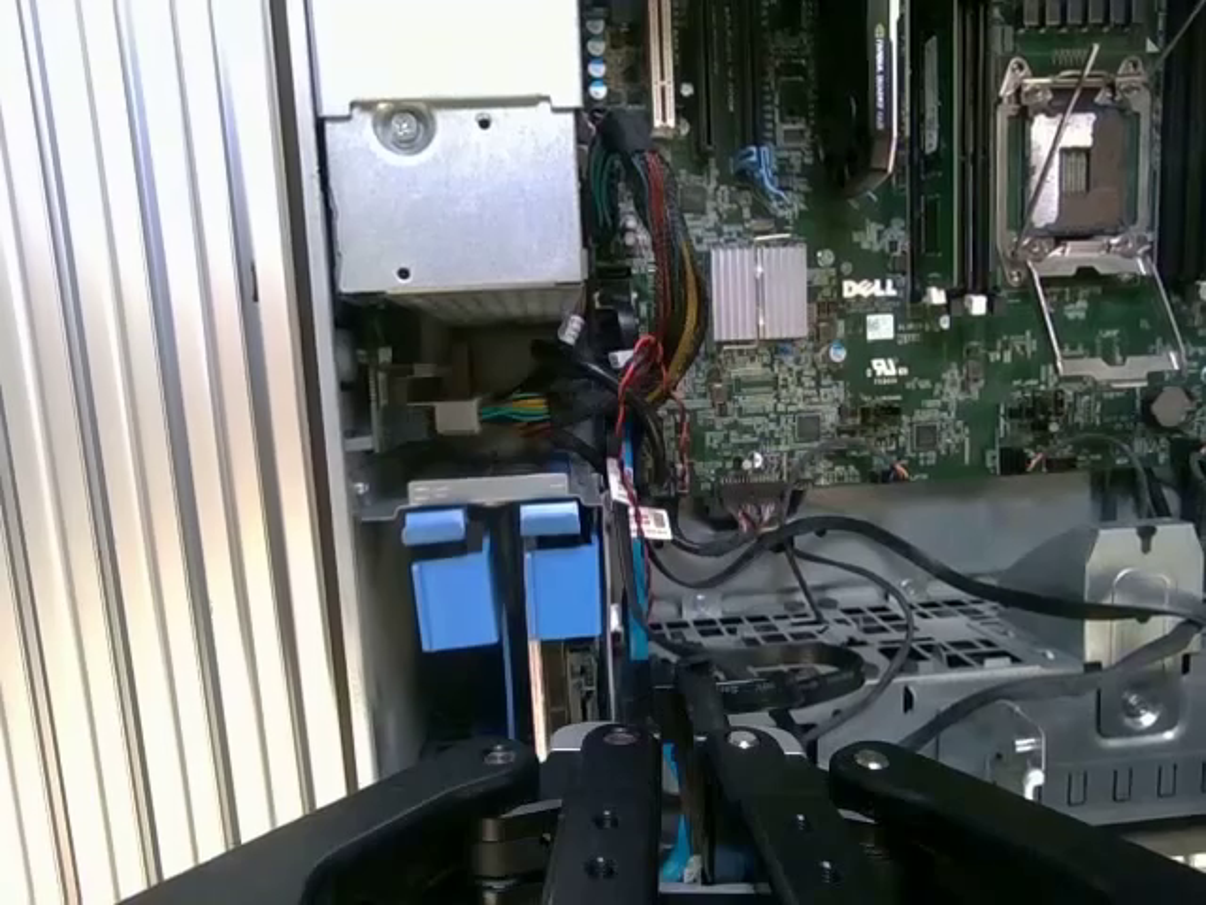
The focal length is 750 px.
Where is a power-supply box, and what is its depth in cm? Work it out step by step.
Position in the image: (455, 189)
Opposite edges: (325, 162), (576, 158)
Size in pixels = √((576 - 325)² + (162 - 158)²) = 251 px
Actual size ≈ 6.2 cm
Depth = focal length · actual size / size in pixels = 750 · 6.2 / 251 = 18.5 cm
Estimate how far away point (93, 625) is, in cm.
34.8
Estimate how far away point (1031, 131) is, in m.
0.34
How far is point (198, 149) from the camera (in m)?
0.33
